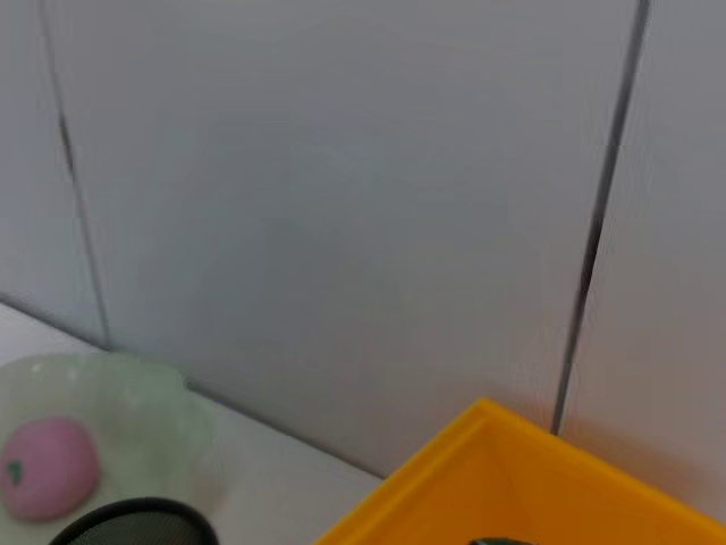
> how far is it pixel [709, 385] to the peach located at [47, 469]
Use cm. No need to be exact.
39 cm.
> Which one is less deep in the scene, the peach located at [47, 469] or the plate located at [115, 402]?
The peach.
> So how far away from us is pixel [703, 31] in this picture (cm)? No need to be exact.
28 cm.
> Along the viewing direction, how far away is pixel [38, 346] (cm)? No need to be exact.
62 cm.
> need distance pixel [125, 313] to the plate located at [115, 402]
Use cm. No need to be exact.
9 cm.
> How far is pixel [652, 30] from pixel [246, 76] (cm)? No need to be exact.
23 cm.
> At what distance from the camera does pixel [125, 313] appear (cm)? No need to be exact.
59 cm.
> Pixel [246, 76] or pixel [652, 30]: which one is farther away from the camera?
Pixel [246, 76].
